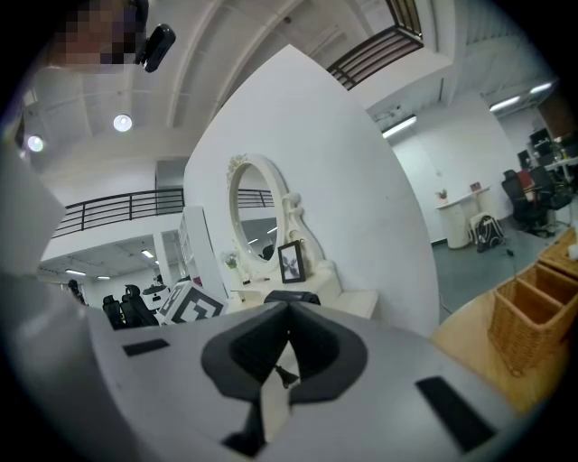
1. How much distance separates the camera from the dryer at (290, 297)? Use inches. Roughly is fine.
11 in.
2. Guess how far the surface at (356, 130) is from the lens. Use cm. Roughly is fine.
35 cm.
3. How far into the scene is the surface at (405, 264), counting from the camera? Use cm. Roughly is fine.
31 cm.
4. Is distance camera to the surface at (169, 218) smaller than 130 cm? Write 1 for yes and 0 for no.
0
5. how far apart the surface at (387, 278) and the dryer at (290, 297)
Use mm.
306 mm.
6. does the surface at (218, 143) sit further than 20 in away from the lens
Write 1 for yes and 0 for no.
1
